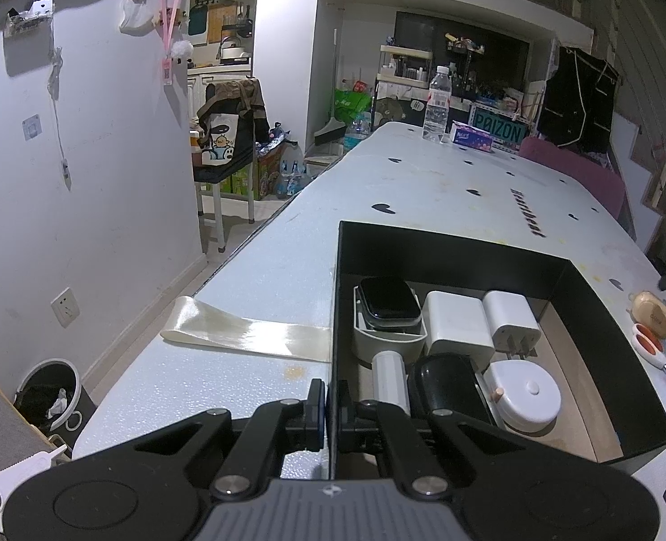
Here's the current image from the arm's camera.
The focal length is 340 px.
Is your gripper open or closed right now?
It looks closed, or nearly so.

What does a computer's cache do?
A cache keeps frequently used data close at hand so the computer can get to it faster.

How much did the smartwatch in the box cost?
I can't tell its price from a photo.

Give an estimate of the distance between the white cylinder at (390, 379) and the black open box at (608, 356).
15.9 centimeters

Need depth of the black open box at (608, 356) from the camera.
16.6 centimeters

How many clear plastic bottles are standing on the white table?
There is one clear plastic bottle standing on the table.

